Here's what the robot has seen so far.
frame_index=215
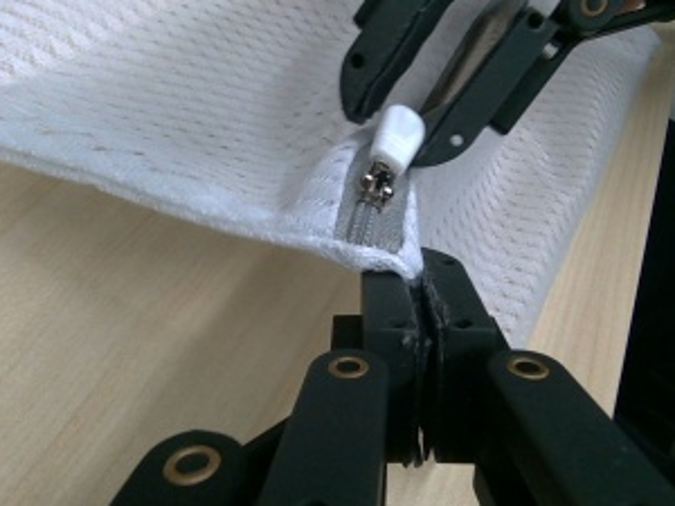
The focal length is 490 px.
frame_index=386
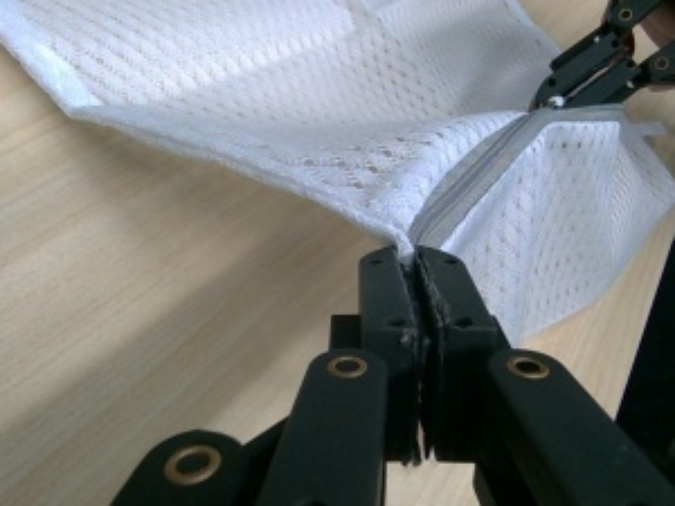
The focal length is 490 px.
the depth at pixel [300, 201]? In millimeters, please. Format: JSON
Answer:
{"estimate_mm": 183}
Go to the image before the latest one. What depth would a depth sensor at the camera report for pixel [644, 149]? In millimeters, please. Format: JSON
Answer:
{"estimate_mm": 237}
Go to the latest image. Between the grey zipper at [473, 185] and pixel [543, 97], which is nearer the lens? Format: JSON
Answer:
{"estimate": "grey zipper at [473, 185]"}
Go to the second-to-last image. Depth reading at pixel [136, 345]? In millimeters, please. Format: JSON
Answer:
{"estimate_mm": 135}
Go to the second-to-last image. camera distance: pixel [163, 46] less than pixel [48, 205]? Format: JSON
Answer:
{"estimate": false}
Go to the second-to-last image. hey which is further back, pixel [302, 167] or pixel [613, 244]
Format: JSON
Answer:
{"estimate": "pixel [613, 244]"}
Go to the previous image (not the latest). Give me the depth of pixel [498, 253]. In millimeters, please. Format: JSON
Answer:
{"estimate_mm": 182}
